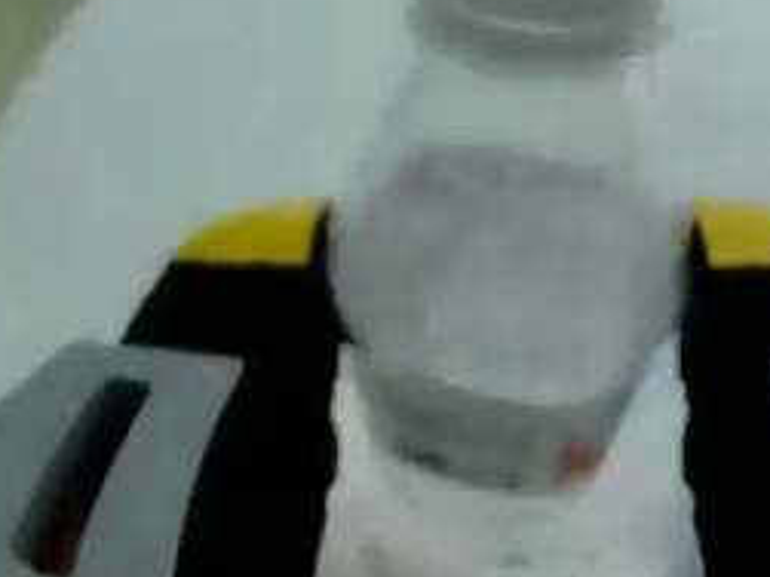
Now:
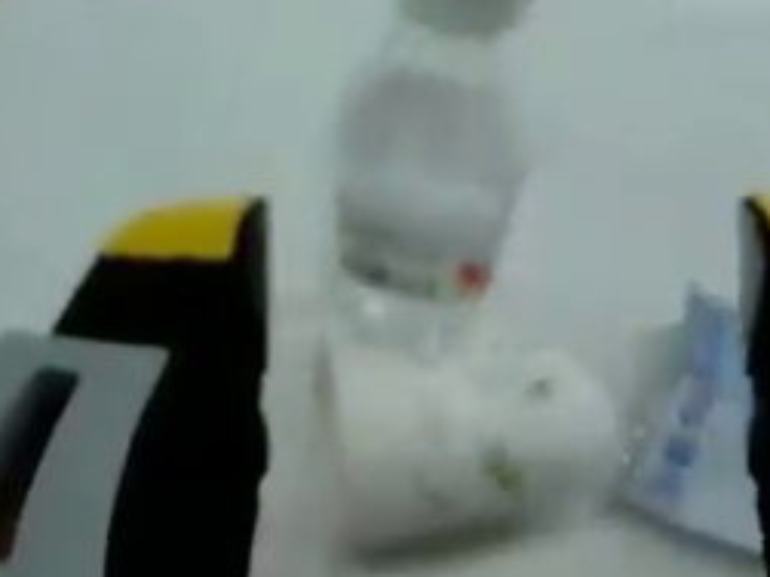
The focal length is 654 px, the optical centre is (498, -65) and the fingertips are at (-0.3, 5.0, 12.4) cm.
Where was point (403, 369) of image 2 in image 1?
out of view
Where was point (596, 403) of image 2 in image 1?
out of view
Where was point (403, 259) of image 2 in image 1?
[467, 447]
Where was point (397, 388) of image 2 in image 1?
out of view
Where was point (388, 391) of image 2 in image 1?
out of view
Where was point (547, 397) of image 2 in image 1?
out of view
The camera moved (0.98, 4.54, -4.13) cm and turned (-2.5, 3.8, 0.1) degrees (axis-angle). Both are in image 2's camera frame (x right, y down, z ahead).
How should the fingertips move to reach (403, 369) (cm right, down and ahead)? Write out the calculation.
Match in image 1: out of view, so can't triangulate
Depth by eye ~ 15.2 cm
Right of the camera ~ -2.7 cm
Down from the camera ~ 12.1 cm
Offset = (right, down, depth) - fingertips = (-2.7, 12.1, 15.2) - (-0.3, 5.0, 12.4) = (-2.4, 7.1, 2.8) cm
Between the fingers? no
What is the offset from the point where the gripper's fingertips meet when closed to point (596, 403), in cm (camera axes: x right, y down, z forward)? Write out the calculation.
Match in image 1: out of view, so can't triangulate
Depth by eye ~ 16.1 cm
Right of the camera ~ 3.0 cm
Down from the camera ~ 14.3 cm
Offset = (right, down, depth) - fingertips = (3.0, 14.3, 16.1) - (-0.3, 5.0, 12.4) = (3.3, 9.3, 3.7) cm
Between the fingers? no
